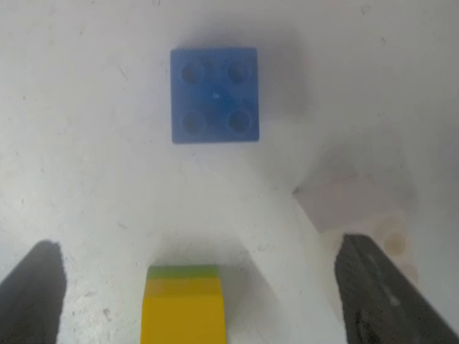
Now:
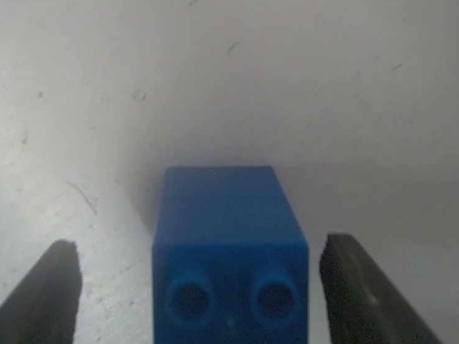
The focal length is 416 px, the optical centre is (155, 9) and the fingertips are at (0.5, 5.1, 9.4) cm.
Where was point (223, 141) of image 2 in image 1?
[210, 31]
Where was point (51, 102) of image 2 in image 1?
[99, 7]
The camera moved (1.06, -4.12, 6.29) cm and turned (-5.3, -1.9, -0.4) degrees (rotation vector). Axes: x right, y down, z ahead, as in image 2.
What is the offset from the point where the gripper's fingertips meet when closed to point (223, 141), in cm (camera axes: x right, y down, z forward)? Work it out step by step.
Same point in image 1: (210, 31)
Lens distortion: small
Without the rotation = (210, 31) rotated by (5.3, 1.9, 0.4) degrees = (224, -7)
Disparity in y = -7 - 141 = -148 px
Pixels from centre = -7 - 9 = -16 px
Depth = (focal length * move down - pixels from centre * move ahead) / disparity = (416 * (-4.12) - (-16) * 6.29) / (-148) = (-1713.92 - (-100.64)) / (-148) = -1613.28 / (-148) = 10.9 cm
Right of the camera: about 1.8 cm
Down from the camera: about 3.2 cm
Offset = (right, down, depth) - fingertips = (1.8, 3.2, 10.9) - (0.5, 5.1, 9.4) = (1.3, -1.9, 1.5) cm
Between the fingers? no
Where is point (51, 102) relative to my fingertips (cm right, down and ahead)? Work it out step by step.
Same point in image 1: (99, 7)
Lens distortion: small
Without the rotation = (99, 7) rotated by (5.3, 1.9, 0.4) degrees = (113, -32)
Disparity in y = -32 - 102 = -134 px
Pixels from centre = -32 - 9 = -41 px
Depth = (focal length * move down - pixels from centre * move ahead) / disparity = (416 * (-4.12) - (-41) * 6.29) / (-134) = (-1713.92 - (-257.89)) / (-134) = -1456.03 / (-134) = 10.9 cm
Right of the camera = (x - centre x) * depth / focal length = (51 - 155) * 10.9 / 416 = -2.7 cm
Down from the camera = (y - centre y) * depth / focal length = (102 - 9) * 10.9 / 416 = 2.4 cm
Offset = (right, down, depth) - fingertips = (-2.7, 2.4, 10.9) - (0.5, 5.1, 9.4) = (-3.2, -2.7, 1.5) cm
Between the fingers? no
